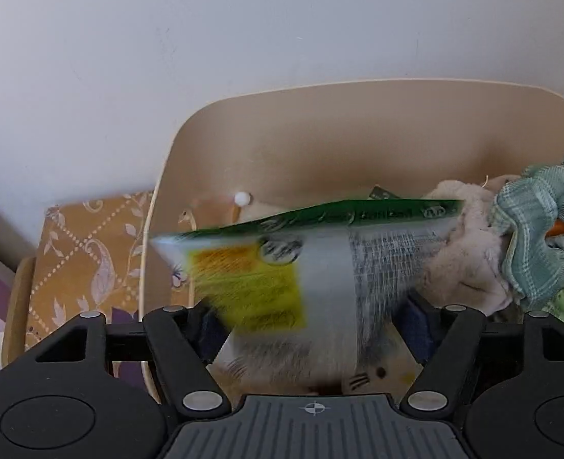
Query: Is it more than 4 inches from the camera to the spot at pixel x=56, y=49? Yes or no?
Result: yes
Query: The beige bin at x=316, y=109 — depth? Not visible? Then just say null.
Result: 9.7 inches
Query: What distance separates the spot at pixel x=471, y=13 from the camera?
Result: 9.0 inches
